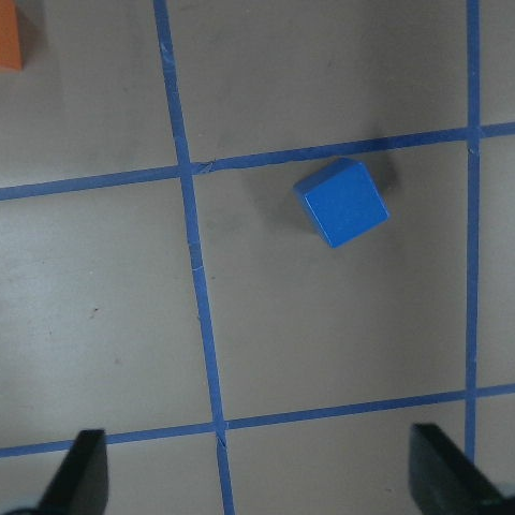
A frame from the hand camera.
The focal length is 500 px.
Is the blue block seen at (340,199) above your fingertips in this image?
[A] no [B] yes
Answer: B
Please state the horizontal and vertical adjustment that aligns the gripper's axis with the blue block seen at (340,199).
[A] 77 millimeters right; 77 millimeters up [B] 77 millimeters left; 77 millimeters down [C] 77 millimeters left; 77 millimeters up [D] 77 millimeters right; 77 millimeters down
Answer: A
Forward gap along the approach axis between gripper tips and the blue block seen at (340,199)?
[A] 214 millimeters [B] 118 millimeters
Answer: A
